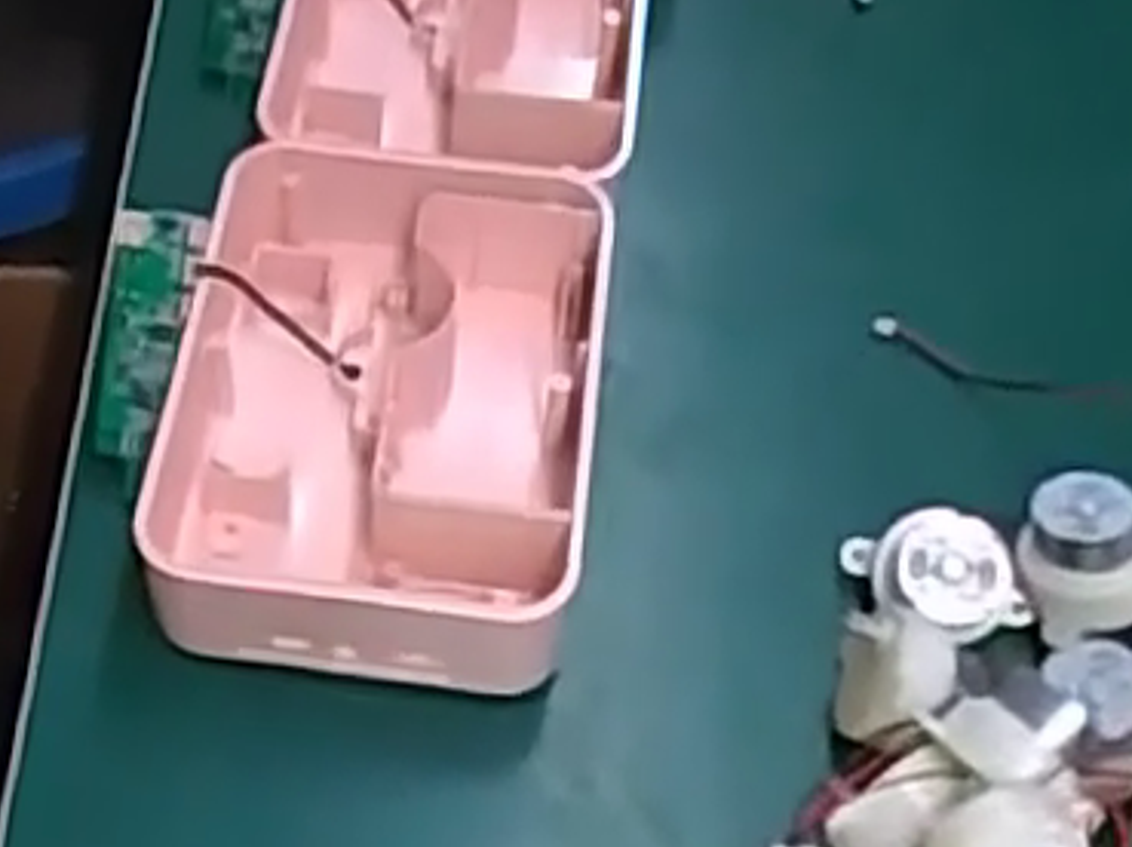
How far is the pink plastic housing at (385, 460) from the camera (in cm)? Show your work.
Edges: (407, 157), (340, 676)
Real size ~ 12.7 cm
Apparent size = sqrt((407 - 340)**2 + (676 - 157)**2) = 523 px
Focal length ~ 1890 px
Depth = focal length * real size / apparent size = 1890 * 12.7 / 523 = 45.9 cm
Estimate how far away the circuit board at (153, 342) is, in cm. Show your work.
Edges: (172, 211), (126, 474)
Real size ~ 6.6 cm
Apparent size = sqrt((172 - 126)**2 + (474 - 211)**2) = 267 px
Depth = focal length * real size / apparent size = 1890 * 6.6 / 267 = 46.7 cm
